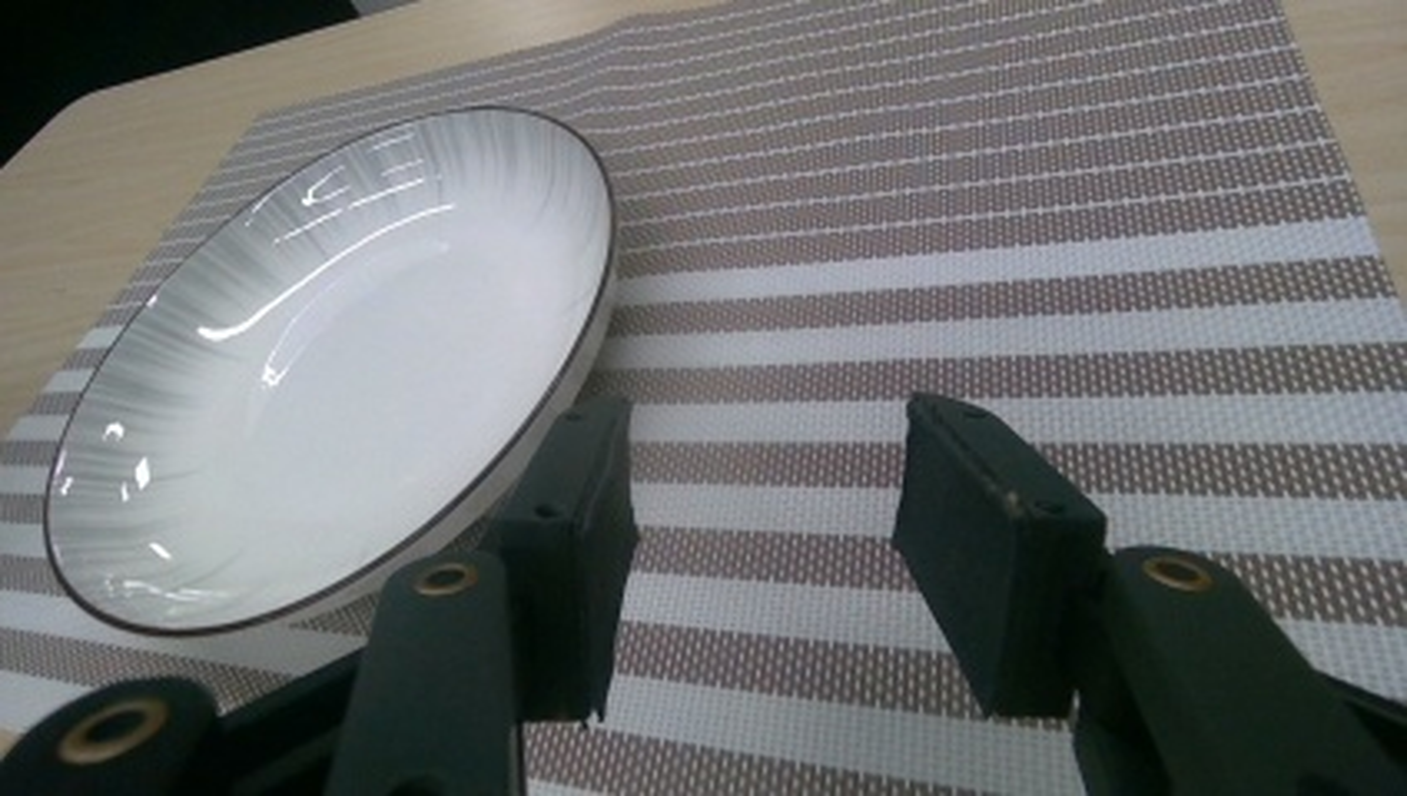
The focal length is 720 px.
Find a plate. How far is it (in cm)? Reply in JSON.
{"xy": [343, 369], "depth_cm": 24.4}
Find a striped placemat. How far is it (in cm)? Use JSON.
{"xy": [1000, 203], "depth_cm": 19.5}
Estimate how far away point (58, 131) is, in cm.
48.2
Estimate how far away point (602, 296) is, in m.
0.176
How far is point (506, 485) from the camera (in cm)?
16.3
